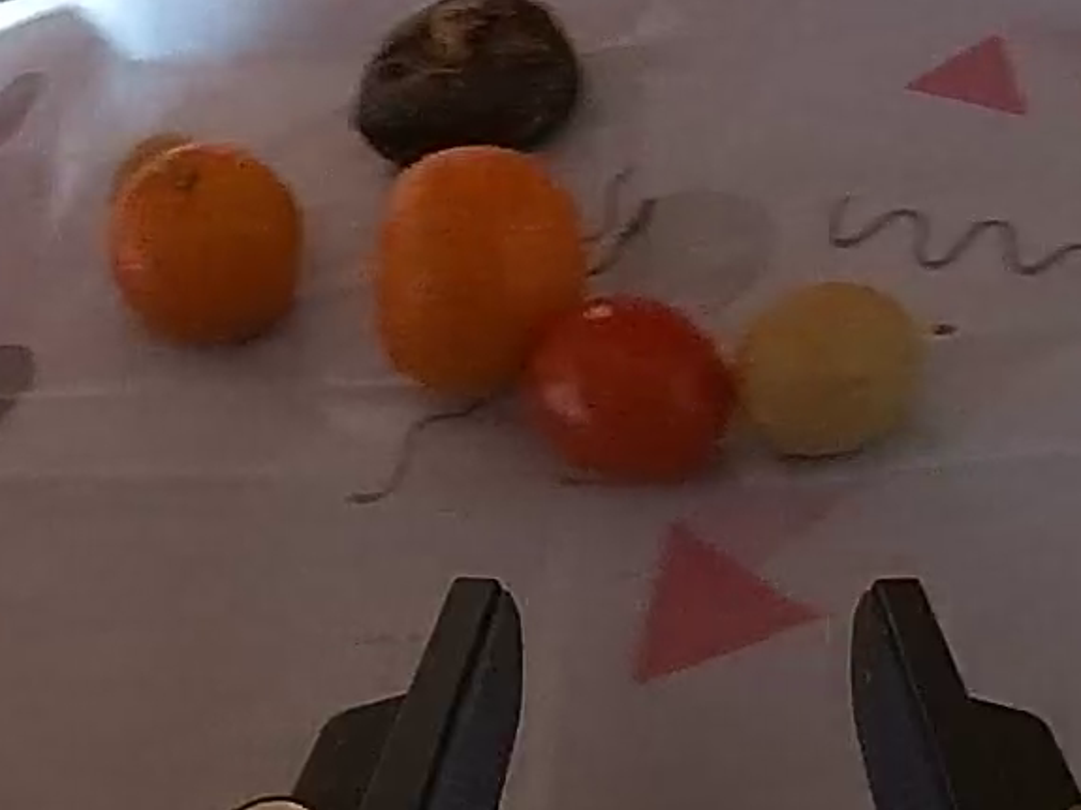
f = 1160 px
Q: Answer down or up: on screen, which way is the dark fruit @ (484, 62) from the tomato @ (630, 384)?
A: up
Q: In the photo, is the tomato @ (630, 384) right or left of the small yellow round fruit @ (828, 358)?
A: left
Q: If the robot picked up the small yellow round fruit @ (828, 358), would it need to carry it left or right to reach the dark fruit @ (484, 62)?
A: left
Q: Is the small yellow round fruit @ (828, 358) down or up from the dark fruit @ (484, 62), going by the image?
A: down
